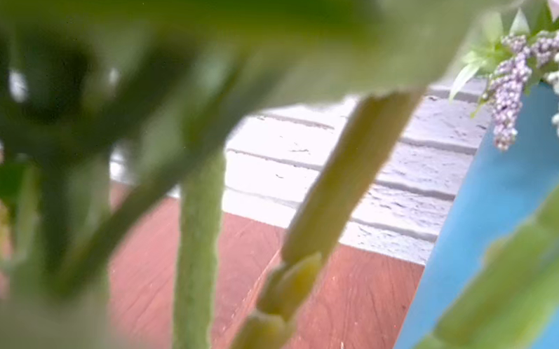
### i need the depth for the spot at (250, 209)
Tell me briefly.
594 millimetres from the camera.

### i need the depth for the spot at (438, 211)
Tell me briefly.
527 millimetres from the camera.

### i need the depth for the spot at (437, 149)
Tell me briefly.
512 millimetres from the camera.

